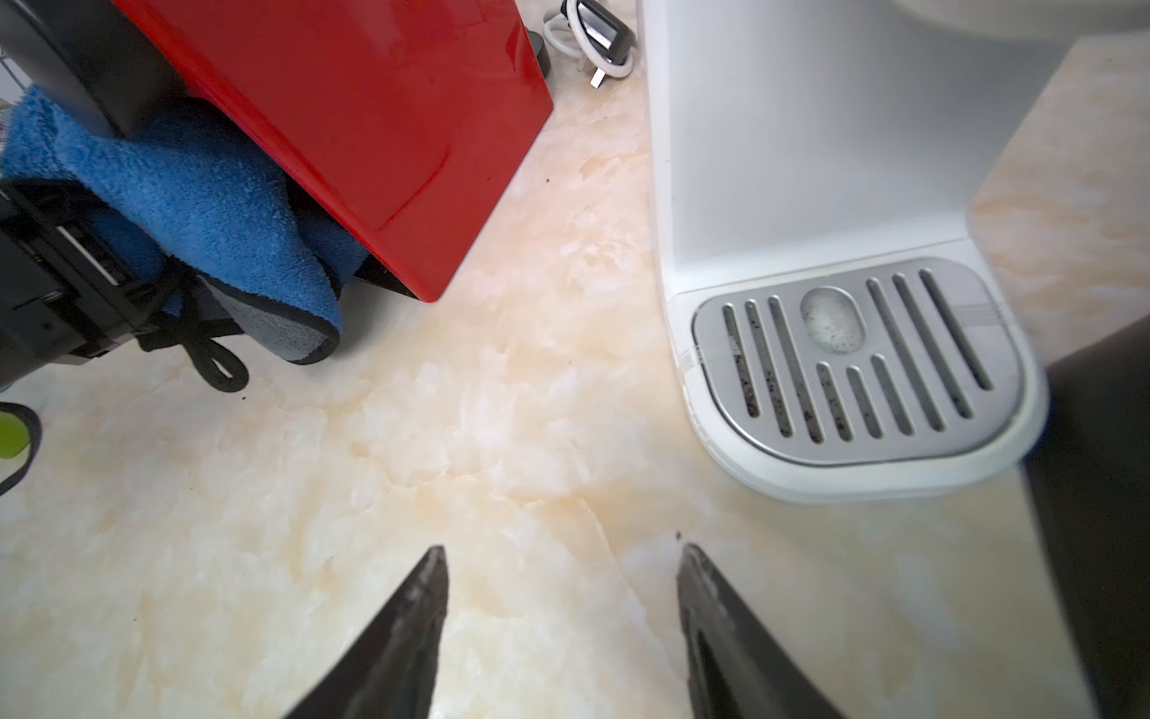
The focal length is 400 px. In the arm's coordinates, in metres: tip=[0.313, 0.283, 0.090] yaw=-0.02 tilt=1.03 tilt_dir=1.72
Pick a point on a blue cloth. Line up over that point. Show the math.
Blue cloth: pixel (193, 183)
Spot straight below the gripper: (617, 587)
Error right in the picture ≈ -0.148 m
Error up in the picture ≈ 0.130 m
Picture right, in the arm's axes = (cos(yaw), sin(yaw)) = (cos(-0.02), sin(-0.02)) = (1.000, -0.020)
Picture up, in the arm's axes = (-sin(yaw), cos(yaw)) = (0.020, 1.000)
Move = error right * picture right + error up * picture up = -0.148 * (1.000, -0.020) + 0.130 * (0.020, 1.000) = (-0.145, 0.133) m
Target = tip + move = (0.313, 0.283) + (-0.145, 0.133) = (0.168, 0.416) m
Length of the move = sqrt((-0.145)^2 + 0.133^2) = 0.197 m
Already lined up (within 0.02 m)? 0.197 >= 0.02, so no
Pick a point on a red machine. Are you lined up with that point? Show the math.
Red machine: pixel (393, 98)
Spot straight below the gripper: (617, 587)
Error right in the picture ≈ -0.083 m
Error up in the picture ≈ 0.192 m
Picture right, in the arm's axes = (cos(yaw), sin(yaw)) = (cos(-0.02), sin(-0.02)) = (1.000, -0.020)
Picture up, in the arm's axes = (-sin(yaw), cos(yaw)) = (0.020, 1.000)
Move = error right * picture right + error up * picture up = -0.083 * (1.000, -0.020) + 0.192 * (0.020, 1.000) = (-0.079, 0.194) m
Target = tip + move = (0.313, 0.283) + (-0.079, 0.194) = (0.234, 0.477) m
Length of the move = sqrt((-0.079)^2 + 0.194^2) = 0.209 m
Lined up (within 0.02 m)? 0.209 >= 0.02, so no
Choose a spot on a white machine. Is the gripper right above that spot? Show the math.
White machine: pixel (836, 115)
Spot straight below the gripper: (617, 587)
Error right in the picture ≈ 0.093 m
Error up in the picture ≈ 0.121 m
Picture right, in the arm's axes = (cos(yaw), sin(yaw)) = (cos(-0.02), sin(-0.02)) = (1.000, -0.020)
Picture up, in the arm's axes = (-sin(yaw), cos(yaw)) = (0.020, 1.000)
Move = error right * picture right + error up * picture up = 0.093 * (1.000, -0.020) + 0.121 * (0.020, 1.000) = (0.095, 0.119) m
Target = tip + move = (0.313, 0.283) + (0.095, 0.119) = (0.408, 0.402) m
Length of the move = sqrt(0.095^2 + 0.119^2) = 0.152 m
Lined up (within 0.02 m)? 0.152 >= 0.02, so no
